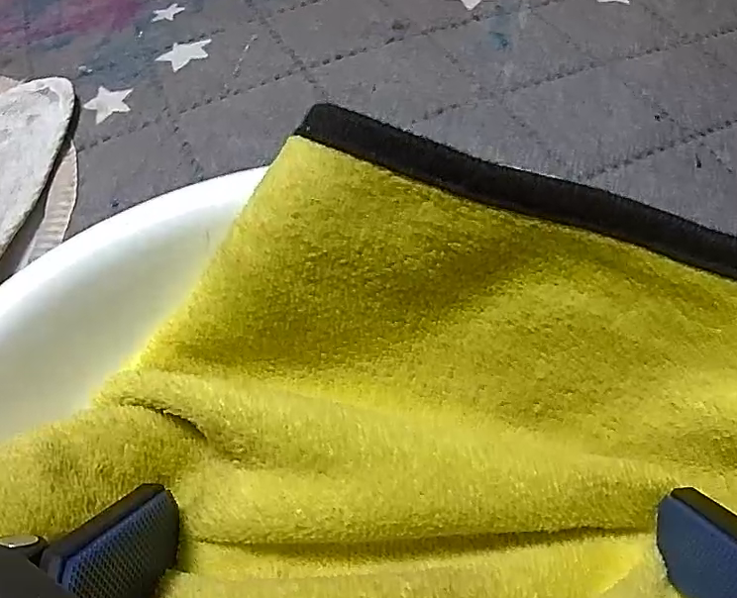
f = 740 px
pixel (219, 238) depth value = 17 centimetres
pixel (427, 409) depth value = 15 centimetres
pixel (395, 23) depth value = 30 centimetres
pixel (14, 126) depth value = 27 centimetres
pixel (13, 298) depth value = 15 centimetres
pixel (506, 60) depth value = 28 centimetres
